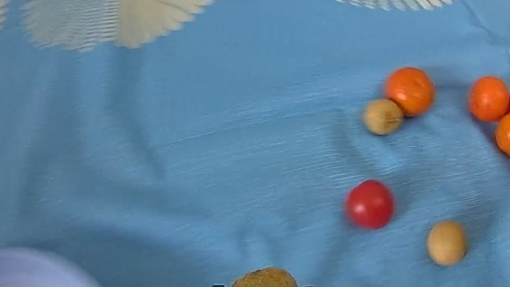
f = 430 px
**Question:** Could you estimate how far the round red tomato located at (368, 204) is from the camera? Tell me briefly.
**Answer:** The camera is separated from the round red tomato located at (368, 204) by 26.0 cm.

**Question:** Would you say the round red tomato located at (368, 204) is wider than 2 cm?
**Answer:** yes

